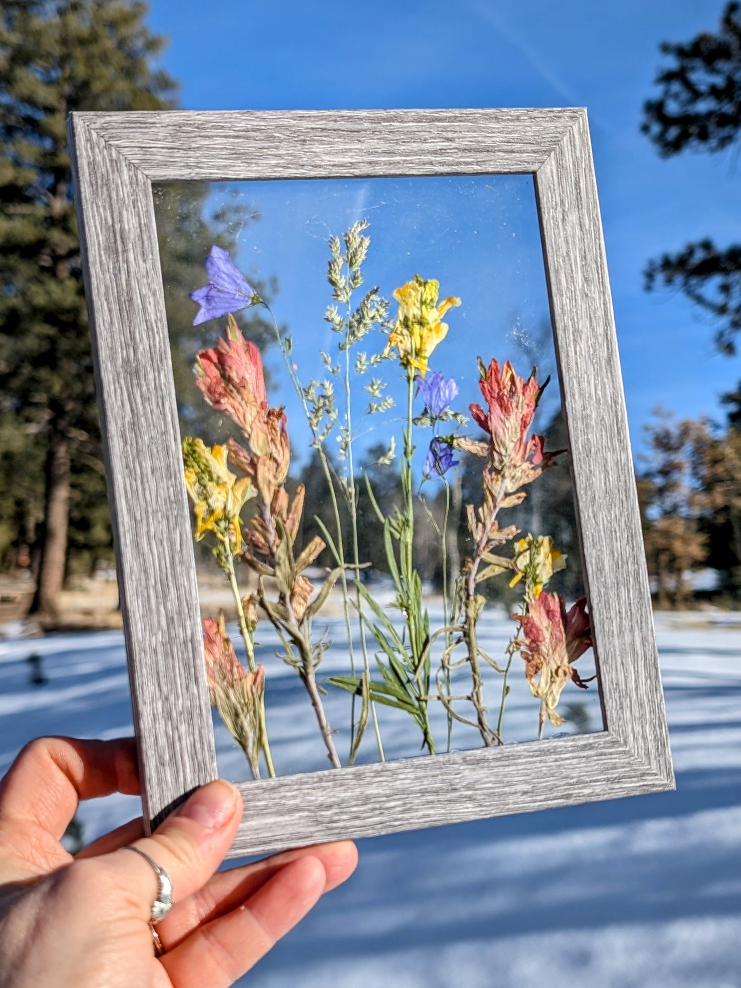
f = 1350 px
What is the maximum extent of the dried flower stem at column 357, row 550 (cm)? 14.0cm
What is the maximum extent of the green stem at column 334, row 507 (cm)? 13.3cm
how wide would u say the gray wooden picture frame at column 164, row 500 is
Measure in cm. 15.4cm
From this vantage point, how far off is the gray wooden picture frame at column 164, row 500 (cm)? 38.2cm
